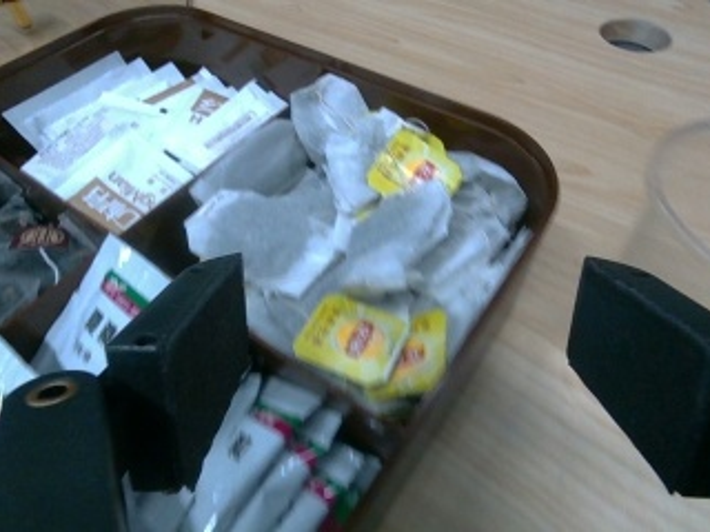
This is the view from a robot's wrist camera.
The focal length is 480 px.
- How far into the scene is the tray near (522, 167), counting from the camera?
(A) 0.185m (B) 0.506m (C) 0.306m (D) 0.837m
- (A)
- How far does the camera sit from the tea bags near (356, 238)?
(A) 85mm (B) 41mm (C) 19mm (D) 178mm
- (D)
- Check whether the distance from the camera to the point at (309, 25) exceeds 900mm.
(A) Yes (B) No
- (B)
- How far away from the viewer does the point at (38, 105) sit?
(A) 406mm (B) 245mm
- (B)
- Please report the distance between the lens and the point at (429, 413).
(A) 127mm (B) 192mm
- (A)
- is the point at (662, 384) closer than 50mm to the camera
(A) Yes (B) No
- (B)
